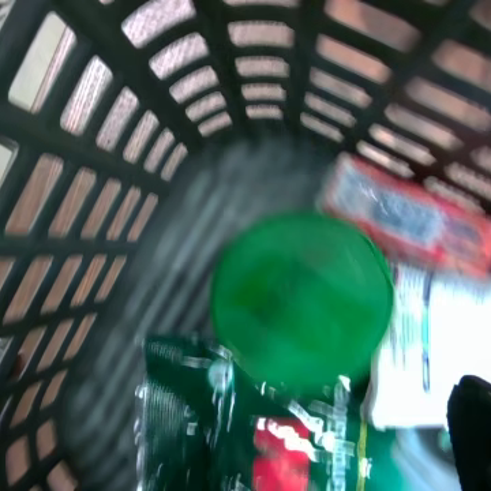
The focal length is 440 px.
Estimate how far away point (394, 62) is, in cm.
13.5
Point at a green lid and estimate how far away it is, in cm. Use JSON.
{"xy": [300, 281], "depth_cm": 15.7}
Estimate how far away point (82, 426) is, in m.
0.250
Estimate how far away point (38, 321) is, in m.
0.179
